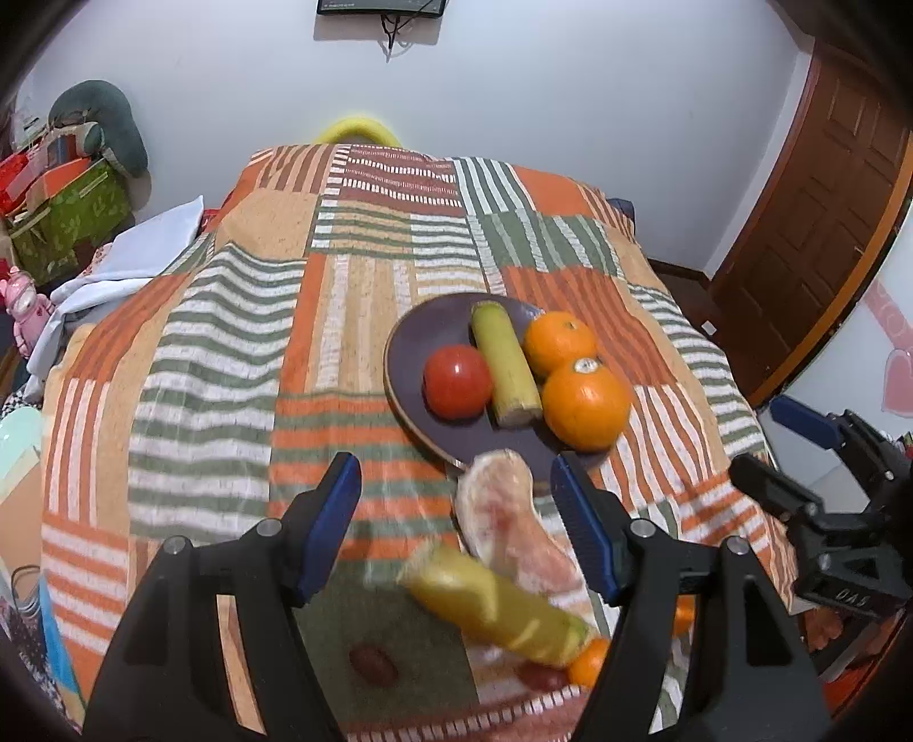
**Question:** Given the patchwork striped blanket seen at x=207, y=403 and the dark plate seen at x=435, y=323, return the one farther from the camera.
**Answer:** the dark plate

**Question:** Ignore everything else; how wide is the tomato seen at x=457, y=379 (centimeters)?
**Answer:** 4.4 cm

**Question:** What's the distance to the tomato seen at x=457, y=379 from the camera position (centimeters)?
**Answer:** 22.0 cm

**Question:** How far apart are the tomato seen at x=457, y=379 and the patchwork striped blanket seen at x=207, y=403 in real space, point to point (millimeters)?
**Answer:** 182 mm

